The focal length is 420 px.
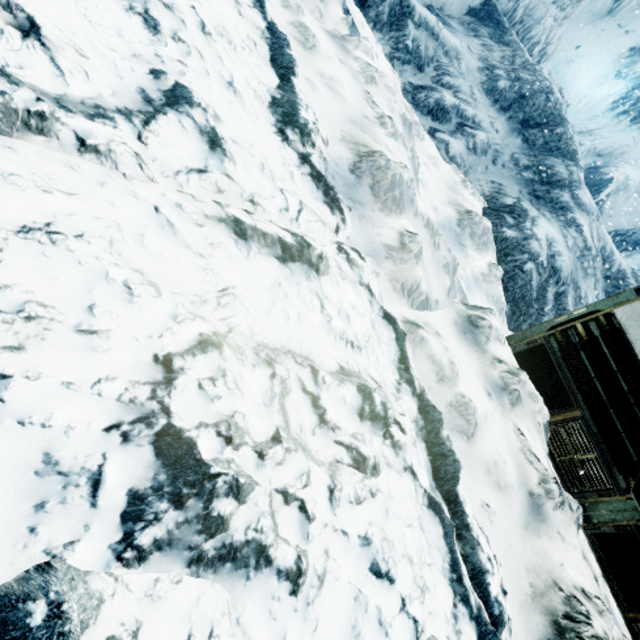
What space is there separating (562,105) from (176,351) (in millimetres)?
18722

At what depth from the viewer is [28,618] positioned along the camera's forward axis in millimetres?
1420

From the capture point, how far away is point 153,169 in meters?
3.39

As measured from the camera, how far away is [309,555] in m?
2.75

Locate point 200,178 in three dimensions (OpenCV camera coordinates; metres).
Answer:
(-1.10, -1.28, 3.81)

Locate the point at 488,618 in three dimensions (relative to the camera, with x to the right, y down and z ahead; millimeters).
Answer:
(1774, 3173, 4453)

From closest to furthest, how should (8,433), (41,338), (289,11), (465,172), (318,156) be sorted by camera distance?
1. (8,433)
2. (41,338)
3. (318,156)
4. (289,11)
5. (465,172)

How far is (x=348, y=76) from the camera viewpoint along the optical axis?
885 cm

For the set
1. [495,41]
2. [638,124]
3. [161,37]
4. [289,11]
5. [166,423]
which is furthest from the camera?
[638,124]

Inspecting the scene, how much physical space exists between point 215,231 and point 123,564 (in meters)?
2.69

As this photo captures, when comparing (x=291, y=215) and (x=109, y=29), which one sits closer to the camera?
(x=109, y=29)

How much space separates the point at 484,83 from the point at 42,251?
1721cm

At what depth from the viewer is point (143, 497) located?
2.00 metres

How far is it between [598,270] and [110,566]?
1699 cm

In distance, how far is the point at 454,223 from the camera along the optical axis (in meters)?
11.0

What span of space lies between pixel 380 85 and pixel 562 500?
883 cm

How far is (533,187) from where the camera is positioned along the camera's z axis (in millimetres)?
14776

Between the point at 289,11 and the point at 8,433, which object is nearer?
the point at 8,433

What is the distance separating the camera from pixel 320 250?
4.89m

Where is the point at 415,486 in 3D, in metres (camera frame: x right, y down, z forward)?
(1.03, 1.83, 4.61)

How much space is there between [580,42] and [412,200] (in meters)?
30.1

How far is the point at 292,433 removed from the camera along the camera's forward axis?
3.21 m

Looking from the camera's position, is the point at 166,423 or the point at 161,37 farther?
the point at 161,37
